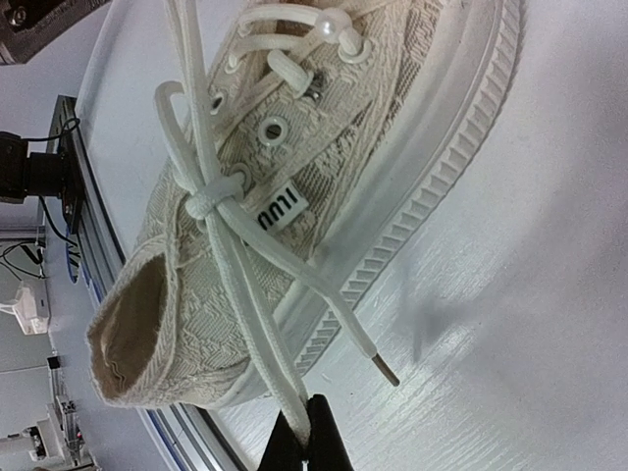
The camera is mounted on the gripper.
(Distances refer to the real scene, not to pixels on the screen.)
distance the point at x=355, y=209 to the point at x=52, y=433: 1.036 metres
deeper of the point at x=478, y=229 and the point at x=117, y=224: the point at x=117, y=224
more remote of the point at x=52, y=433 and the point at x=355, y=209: the point at x=52, y=433
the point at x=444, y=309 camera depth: 0.112 metres
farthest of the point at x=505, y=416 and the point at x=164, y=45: the point at x=164, y=45
